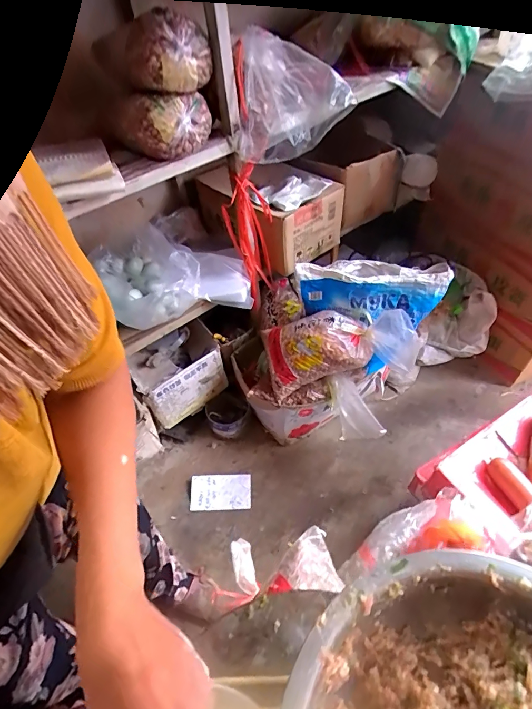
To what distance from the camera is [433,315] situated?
1.256 metres

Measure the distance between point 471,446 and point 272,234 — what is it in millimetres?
689

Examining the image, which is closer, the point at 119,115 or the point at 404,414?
the point at 119,115

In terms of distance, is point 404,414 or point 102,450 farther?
point 404,414

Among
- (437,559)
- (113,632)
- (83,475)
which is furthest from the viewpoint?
(437,559)

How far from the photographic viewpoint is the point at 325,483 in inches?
47.16

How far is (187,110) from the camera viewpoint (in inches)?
27.79

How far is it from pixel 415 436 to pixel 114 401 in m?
1.170

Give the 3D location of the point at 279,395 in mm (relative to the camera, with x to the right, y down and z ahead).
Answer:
(40, 117, 1091)

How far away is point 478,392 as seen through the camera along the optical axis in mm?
1312

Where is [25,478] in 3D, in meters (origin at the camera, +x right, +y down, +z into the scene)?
(-0.180, 0.092, 0.284)

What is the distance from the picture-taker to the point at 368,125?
4.231ft

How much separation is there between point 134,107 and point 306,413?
2.730 ft

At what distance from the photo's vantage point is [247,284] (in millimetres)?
1023

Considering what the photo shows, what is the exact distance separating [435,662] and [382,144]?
126.8cm

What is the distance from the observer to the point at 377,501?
3.724 feet

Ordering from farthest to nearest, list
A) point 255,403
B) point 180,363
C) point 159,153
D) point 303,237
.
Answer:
point 180,363
point 255,403
point 303,237
point 159,153

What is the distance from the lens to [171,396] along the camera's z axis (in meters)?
1.139

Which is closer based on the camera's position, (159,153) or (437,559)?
(437,559)

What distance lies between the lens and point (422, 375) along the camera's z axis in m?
1.402

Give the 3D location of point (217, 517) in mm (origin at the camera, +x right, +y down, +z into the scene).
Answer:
(-146, 493, 1150)

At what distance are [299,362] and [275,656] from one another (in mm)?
690

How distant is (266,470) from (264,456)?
0.046 m
